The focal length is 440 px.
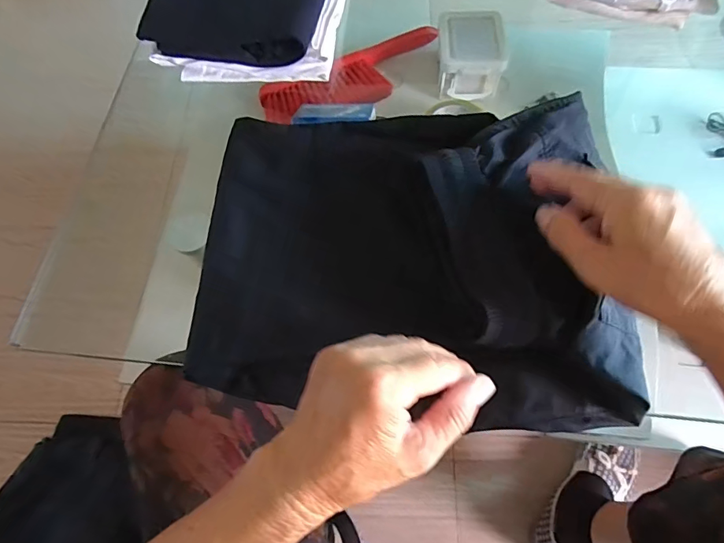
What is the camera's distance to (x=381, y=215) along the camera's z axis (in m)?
0.418

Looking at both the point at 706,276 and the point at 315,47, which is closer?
the point at 706,276

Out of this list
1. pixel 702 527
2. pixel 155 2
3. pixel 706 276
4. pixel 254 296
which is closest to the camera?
pixel 706 276

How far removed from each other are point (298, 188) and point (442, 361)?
0.759 ft

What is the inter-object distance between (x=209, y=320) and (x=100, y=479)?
49.3 cm

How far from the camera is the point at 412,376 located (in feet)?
0.783

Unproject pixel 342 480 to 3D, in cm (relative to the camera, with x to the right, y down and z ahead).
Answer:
(-1.0, 11.1, 23.6)

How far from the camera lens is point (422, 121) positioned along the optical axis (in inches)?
16.88

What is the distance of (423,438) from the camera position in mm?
243

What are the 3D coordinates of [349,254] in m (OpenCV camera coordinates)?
(-0.011, -0.016, 0.410)

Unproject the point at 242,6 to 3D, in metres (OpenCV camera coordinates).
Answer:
(-0.128, -0.284, 0.474)

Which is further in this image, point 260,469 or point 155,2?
point 155,2

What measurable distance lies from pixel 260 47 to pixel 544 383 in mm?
430

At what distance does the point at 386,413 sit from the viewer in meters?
0.228

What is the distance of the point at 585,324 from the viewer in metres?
0.310

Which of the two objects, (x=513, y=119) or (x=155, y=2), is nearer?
(x=513, y=119)

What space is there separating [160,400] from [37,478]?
545 millimetres

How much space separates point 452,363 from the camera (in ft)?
0.857

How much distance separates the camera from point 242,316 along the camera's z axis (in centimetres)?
37.2

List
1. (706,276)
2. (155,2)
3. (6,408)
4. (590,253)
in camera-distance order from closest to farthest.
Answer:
(706,276) → (590,253) → (155,2) → (6,408)

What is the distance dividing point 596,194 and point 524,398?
0.524 feet

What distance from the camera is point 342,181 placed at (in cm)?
42.0

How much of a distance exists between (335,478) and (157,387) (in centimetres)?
23.2
